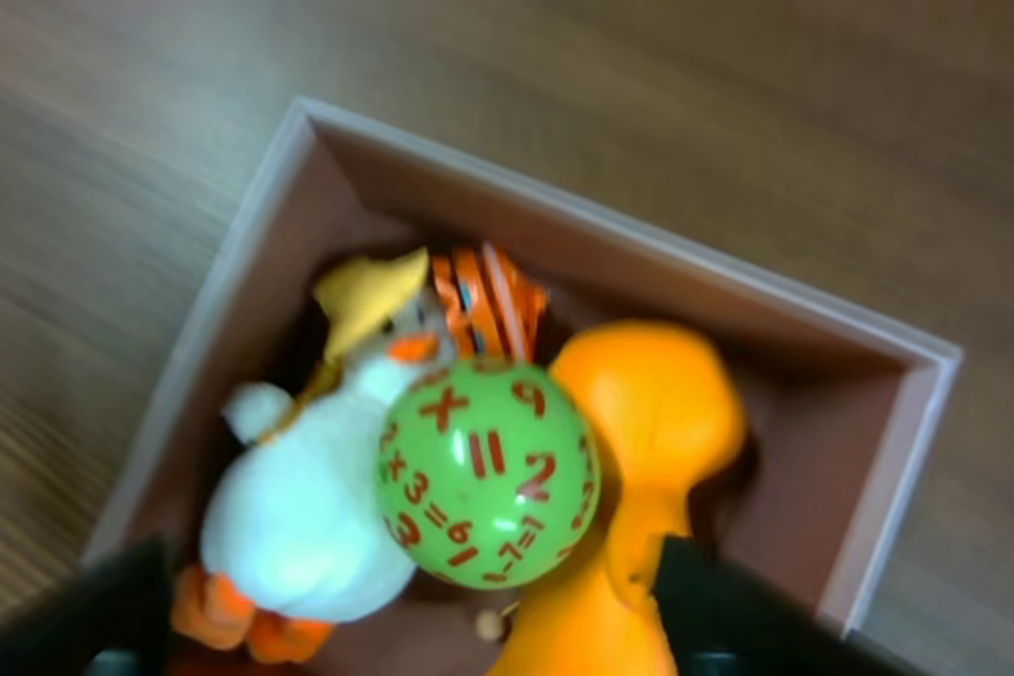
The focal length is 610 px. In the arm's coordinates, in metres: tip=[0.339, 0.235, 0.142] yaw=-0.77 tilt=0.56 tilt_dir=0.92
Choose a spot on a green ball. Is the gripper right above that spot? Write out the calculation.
Green ball: at (487, 459)
Where the gripper would land: (449, 497)
Offset right in the picture ~ 0.009 m
Offset up in the picture ~ 0.010 m
Picture right, in the arm's axes = (cos(yaw), sin(yaw)) = (cos(-0.77), sin(-0.77)) = (0.718, -0.696)
Picture up, in the arm's axes = (-sin(yaw), cos(yaw)) = (0.696, 0.718)
Move = offset right * picture right + offset up * picture up = 0.009 * (0.718, -0.696) + 0.010 * (0.696, 0.718) = (0.013, 0.001) m
New position = tip + move = (0.339, 0.235) + (0.013, 0.001) = (0.352, 0.236) m
Length of the move = sqrt(0.013**2 + 0.001**2) = 0.013 m
Lined up (within 0.02 m)? 0.013 < 0.02, so yes
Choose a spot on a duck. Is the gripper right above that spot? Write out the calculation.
Duck: at (637, 368)
Where the gripper would land: (449, 497)
Offset right in the picture ~ 0.059 m
Offset up in the picture ~ 0.038 m
Picture right, in the arm's axes = (cos(yaw), sin(yaw)) = (cos(-0.77), sin(-0.77)) = (0.718, -0.696)
Picture up, in the arm's axes = (-sin(yaw), cos(yaw)) = (0.696, 0.718)
Move = offset right * picture right + offset up * picture up = 0.059 * (0.718, -0.696) + 0.038 * (0.696, 0.718) = (0.069, -0.014) m
New position = tip + move = (0.339, 0.235) + (0.069, -0.014) = (0.408, 0.221) m
Length of the move = sqrt(0.069**2 + (-0.014)**2) = 0.070 m
Lined up (within 0.02 m)? 0.070 >= 0.02, so no
